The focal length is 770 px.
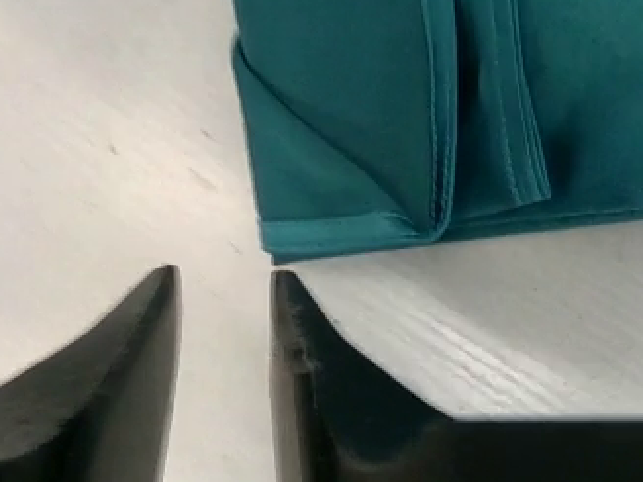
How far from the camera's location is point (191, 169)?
0.804ft

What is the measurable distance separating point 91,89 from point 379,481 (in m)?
0.234

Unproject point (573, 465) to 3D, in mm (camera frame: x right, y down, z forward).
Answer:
(10, 9, 33)

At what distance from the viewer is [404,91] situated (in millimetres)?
212

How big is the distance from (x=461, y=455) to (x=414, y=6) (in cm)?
18.4

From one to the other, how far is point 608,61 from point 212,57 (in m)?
0.114

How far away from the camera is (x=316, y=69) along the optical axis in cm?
22.1

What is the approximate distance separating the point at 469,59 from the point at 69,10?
140 millimetres

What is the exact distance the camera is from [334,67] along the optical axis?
0.719 feet

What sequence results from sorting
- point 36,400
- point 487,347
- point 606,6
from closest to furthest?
point 36,400
point 606,6
point 487,347

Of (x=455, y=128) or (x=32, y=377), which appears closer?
(x=32, y=377)

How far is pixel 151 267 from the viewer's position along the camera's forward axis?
25.7 cm

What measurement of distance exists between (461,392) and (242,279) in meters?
0.074

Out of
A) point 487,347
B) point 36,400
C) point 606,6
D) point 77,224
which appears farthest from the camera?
point 77,224

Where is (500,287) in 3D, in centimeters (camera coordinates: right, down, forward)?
(4.8, 1.2, 21.1)

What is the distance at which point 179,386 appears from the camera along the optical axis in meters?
0.258

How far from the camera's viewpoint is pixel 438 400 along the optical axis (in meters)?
0.223

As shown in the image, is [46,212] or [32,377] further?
[46,212]

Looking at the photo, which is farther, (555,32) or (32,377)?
(555,32)

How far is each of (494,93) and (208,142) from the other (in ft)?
0.294

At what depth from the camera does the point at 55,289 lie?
0.902ft

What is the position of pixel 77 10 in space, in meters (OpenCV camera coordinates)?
(-0.084, -0.079, 0.254)

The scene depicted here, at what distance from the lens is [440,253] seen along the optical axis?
0.217m
